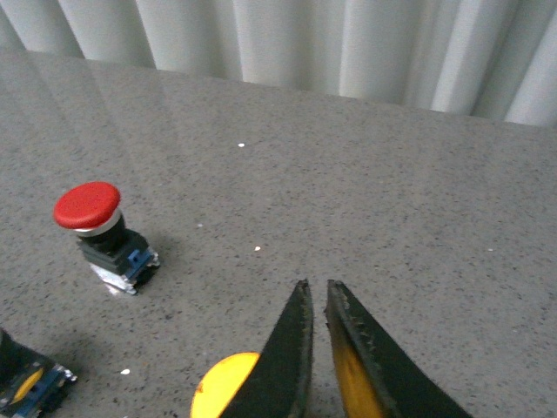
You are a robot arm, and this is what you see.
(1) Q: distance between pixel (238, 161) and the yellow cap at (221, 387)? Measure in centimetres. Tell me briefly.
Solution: Around 27.3 centimetres.
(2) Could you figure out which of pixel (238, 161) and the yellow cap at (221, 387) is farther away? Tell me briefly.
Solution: I'd go with pixel (238, 161).
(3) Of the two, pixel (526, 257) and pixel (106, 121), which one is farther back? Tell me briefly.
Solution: Pixel (106, 121) is farther.
